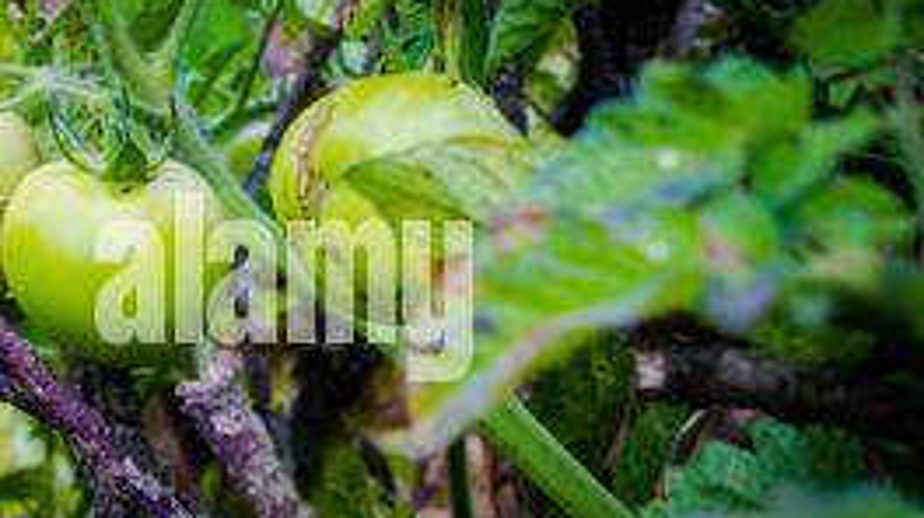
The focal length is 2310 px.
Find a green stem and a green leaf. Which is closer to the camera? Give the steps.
Green stem: pixel (512, 425), depth ≈ 63.1 cm
Green leaf: pixel (663, 229), depth ≈ 47.5 cm
Comparison: 47.5 < 63.1
Closer: green leaf
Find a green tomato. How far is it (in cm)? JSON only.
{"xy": [362, 141], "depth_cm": 60.5}
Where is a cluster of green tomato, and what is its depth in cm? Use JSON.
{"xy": [71, 208], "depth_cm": 62.8}
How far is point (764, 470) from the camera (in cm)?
57.1
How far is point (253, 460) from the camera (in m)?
0.568
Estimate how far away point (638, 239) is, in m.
0.475
